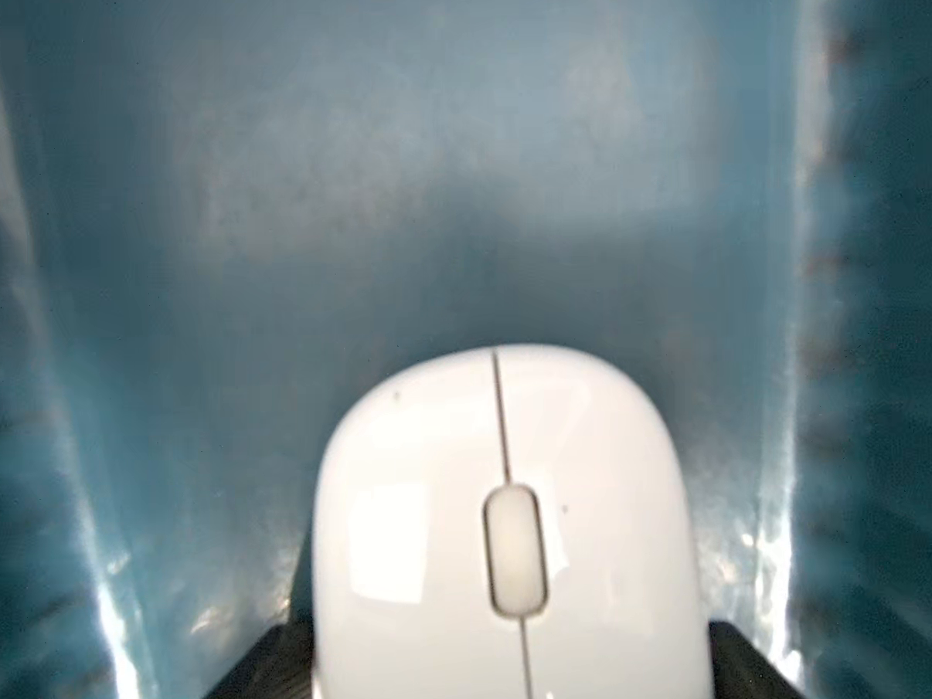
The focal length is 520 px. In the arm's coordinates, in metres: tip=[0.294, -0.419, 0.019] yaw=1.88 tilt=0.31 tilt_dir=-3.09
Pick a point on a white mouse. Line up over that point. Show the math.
White mouse: pixel (512, 653)
Going straight down, the gripper lands at: (491, 647)
Gap right in the picture ≈ 0.001 m
Gap up in the picture ≈ 0.016 m
Picture right, in the arm's axes = (cos(yaw), sin(yaw)) = (cos(1.88), sin(1.88)) = (-0.304, 0.953)
Picture up, in the arm's axes = (-sin(yaw), cos(yaw)) = (-0.953, -0.304)
Move = gap right × picture right + gap up × picture up = 0.001 × (-0.304, 0.953) + 0.016 × (-0.953, -0.304) = (-0.016, -0.004) m
New position = tip + move = (0.294, -0.419) + (-0.016, -0.004) = (0.278, -0.423) m
Length of the move = √((-0.016)² + (-0.004)²) = 0.016 m
Already lined up (within 0.02 m)? 0.016 < 0.02, so yes
